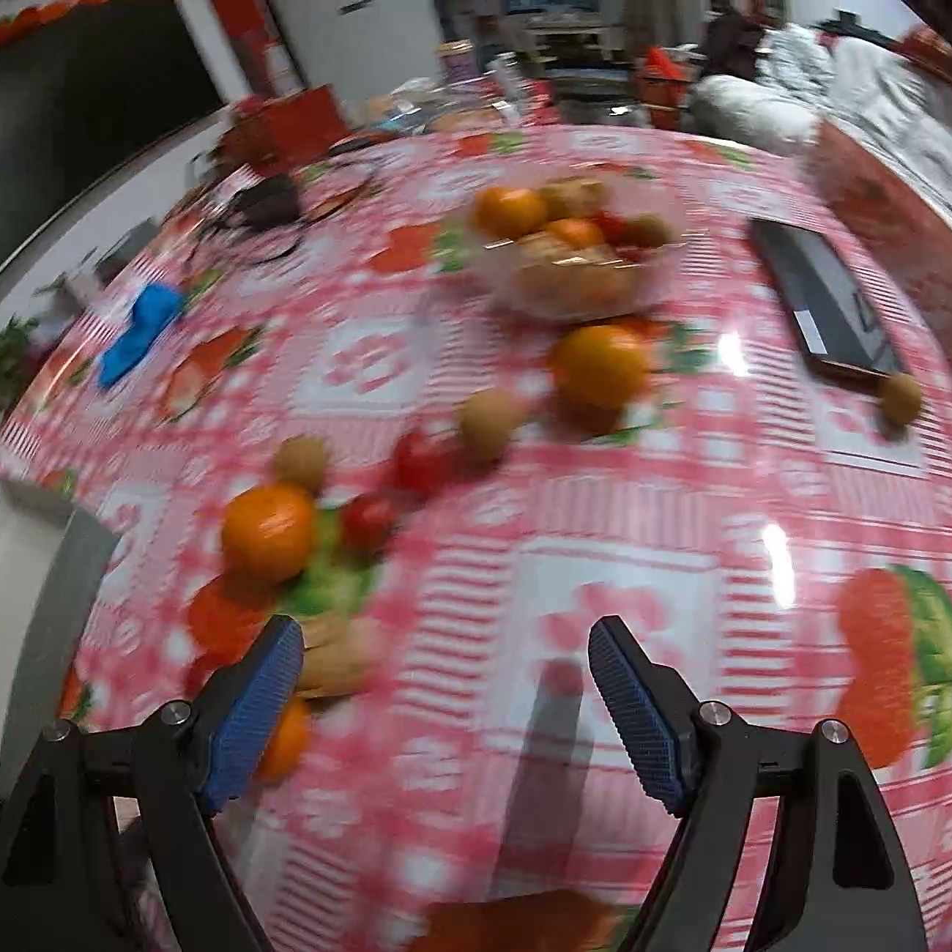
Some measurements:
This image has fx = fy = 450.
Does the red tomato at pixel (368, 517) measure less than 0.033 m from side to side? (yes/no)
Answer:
yes
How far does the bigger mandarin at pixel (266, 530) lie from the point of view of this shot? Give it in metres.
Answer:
0.149 m
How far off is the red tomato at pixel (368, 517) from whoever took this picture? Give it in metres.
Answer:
0.155 m
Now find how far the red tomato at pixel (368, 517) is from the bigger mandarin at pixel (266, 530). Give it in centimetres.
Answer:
3.7 cm
